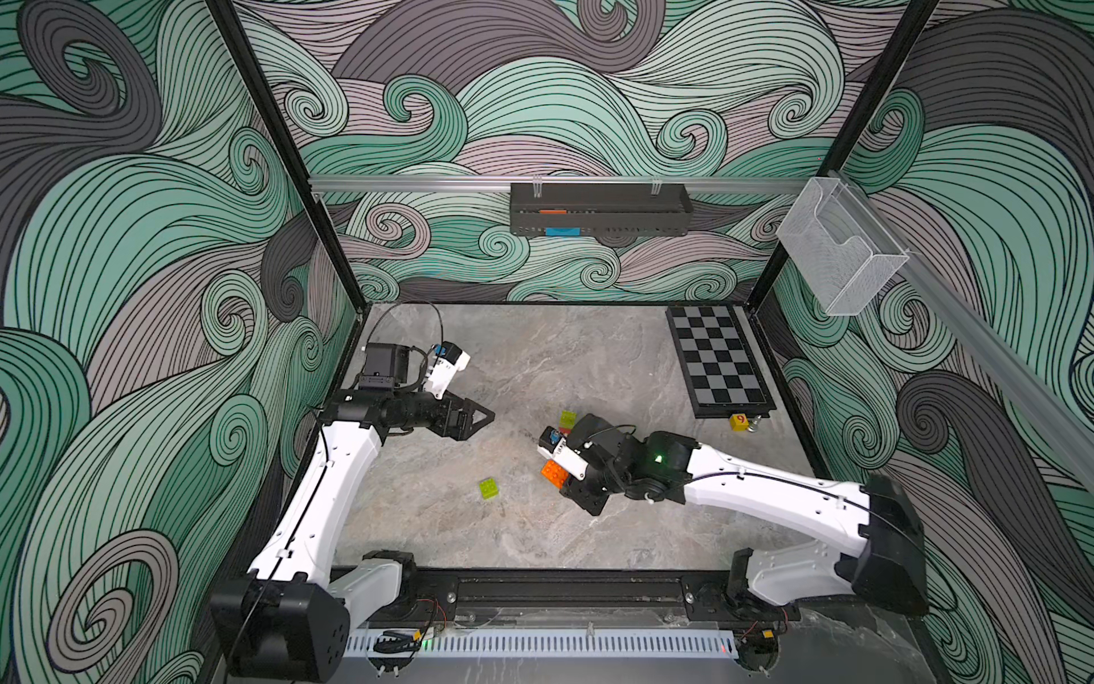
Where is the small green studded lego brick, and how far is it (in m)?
(488, 488), 0.869 m
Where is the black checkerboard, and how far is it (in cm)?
(719, 358), 105.9 cm
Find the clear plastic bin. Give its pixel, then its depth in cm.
(843, 250), 79.5 cm
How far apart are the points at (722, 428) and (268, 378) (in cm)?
100.9
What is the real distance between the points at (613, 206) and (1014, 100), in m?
0.634
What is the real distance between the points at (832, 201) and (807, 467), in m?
0.587
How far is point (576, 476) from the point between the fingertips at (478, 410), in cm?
21.6
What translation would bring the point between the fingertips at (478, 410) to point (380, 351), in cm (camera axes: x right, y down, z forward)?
-11.8, -11.2, -15.7
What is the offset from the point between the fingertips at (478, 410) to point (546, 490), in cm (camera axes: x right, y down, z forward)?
12.6, 19.3, 12.5
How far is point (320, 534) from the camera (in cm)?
42.0
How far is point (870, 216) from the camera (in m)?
0.806
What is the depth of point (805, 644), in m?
0.702
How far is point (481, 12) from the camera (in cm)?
73.9
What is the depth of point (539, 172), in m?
0.966
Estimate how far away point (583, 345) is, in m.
1.141
